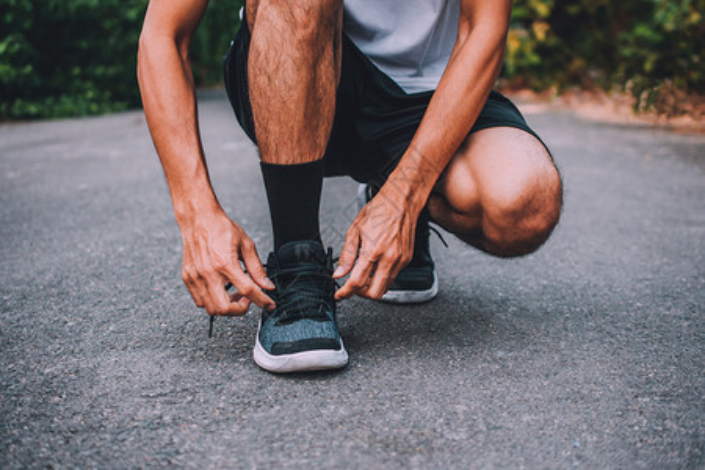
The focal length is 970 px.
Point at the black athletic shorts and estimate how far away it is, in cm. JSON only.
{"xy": [362, 113], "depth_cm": 132.8}
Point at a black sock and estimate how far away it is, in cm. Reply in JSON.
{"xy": [293, 199], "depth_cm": 119.8}
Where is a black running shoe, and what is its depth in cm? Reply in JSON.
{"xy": [300, 312], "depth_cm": 117.5}
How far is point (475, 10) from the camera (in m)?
1.224
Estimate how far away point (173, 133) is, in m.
1.174
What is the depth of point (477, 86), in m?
1.194
